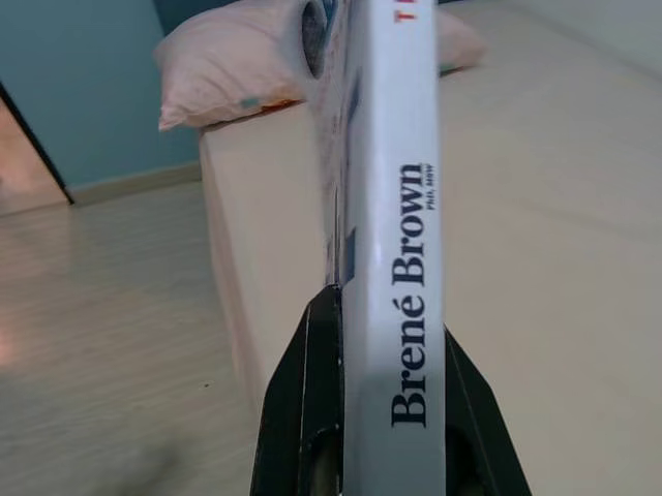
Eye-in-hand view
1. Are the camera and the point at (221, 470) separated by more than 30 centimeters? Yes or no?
Yes
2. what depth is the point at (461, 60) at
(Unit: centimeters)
Approx. 82.0 centimeters
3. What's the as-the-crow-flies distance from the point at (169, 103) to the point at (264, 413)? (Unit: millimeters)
Approx. 814 millimeters
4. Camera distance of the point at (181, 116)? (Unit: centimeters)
Approx. 78.5 centimeters
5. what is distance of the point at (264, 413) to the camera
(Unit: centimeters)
Approx. 6.9 centimeters
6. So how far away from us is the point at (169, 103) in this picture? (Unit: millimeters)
Approx. 775 millimeters
